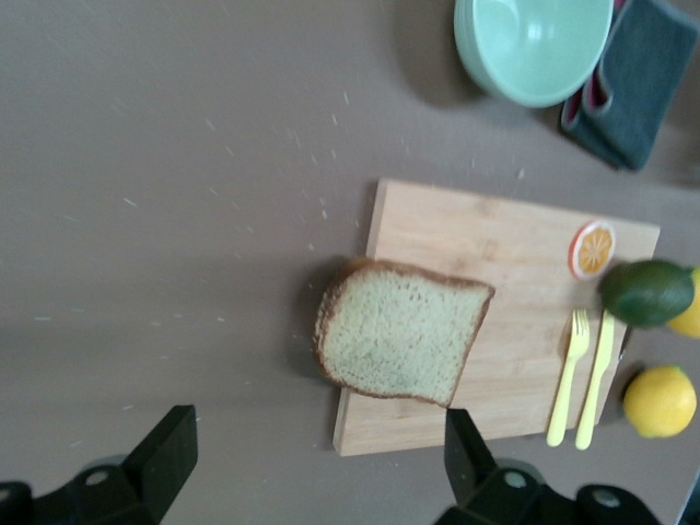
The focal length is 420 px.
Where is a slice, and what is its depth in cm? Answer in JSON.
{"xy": [397, 325], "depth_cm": 33.7}
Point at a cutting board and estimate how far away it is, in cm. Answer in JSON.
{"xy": [509, 245], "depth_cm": 37.5}
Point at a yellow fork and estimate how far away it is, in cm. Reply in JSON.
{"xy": [576, 350], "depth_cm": 42.7}
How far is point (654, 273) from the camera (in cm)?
38.6
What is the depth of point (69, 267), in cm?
26.8
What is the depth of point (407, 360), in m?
0.349
